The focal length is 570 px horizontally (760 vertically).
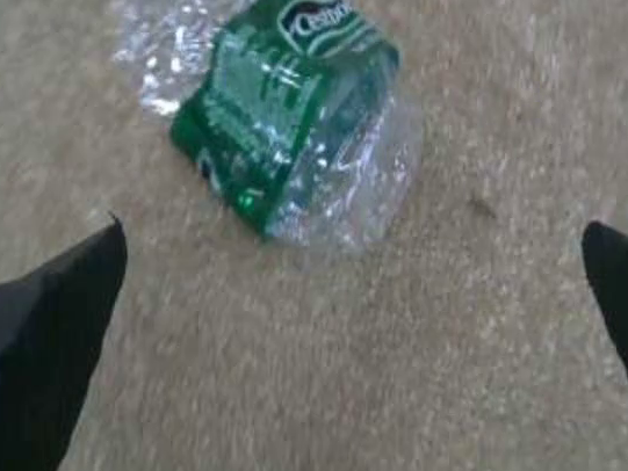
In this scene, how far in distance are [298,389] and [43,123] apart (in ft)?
0.428

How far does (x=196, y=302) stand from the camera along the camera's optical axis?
21.8cm

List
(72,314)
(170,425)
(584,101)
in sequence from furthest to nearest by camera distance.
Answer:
1. (584,101)
2. (170,425)
3. (72,314)

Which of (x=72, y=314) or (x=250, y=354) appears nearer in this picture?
(x=72, y=314)

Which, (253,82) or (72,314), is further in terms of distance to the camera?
(253,82)

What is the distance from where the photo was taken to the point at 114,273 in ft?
0.385

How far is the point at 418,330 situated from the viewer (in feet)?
0.735

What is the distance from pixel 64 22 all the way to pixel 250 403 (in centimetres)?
14.3

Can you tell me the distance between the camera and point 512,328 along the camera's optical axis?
0.747 ft

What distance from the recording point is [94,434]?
0.204 meters

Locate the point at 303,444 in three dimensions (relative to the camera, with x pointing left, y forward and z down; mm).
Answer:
(4, 210, 59)

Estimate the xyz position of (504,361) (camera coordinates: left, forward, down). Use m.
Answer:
(-0.076, 0.225, 0.038)

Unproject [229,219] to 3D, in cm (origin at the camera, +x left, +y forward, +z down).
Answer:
(3.4, 22.6, -0.5)

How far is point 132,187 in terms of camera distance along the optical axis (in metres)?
0.225

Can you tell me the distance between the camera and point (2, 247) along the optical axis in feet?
0.706

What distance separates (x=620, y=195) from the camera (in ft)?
0.805

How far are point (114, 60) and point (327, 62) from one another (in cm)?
9.1

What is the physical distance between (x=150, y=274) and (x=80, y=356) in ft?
0.388

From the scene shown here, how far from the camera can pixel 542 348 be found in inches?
8.95

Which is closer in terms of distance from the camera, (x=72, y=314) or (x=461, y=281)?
(x=72, y=314)

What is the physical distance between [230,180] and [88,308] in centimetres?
11.8

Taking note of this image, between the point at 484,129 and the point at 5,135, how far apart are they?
0.200 meters

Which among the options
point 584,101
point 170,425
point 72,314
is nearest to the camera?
point 72,314
